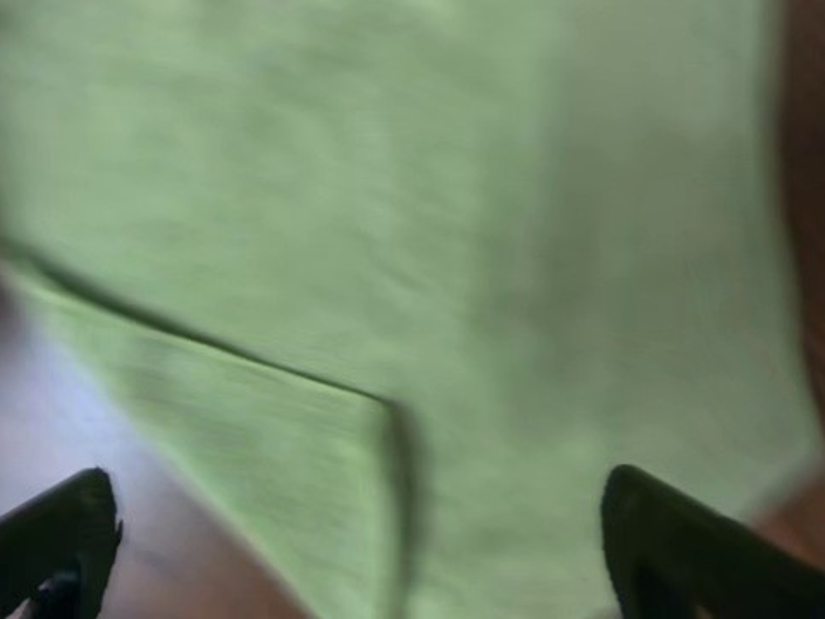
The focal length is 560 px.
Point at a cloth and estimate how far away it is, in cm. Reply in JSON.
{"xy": [430, 191], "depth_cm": 22.1}
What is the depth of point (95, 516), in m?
0.088
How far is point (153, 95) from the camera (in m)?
0.223
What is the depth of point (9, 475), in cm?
24.8
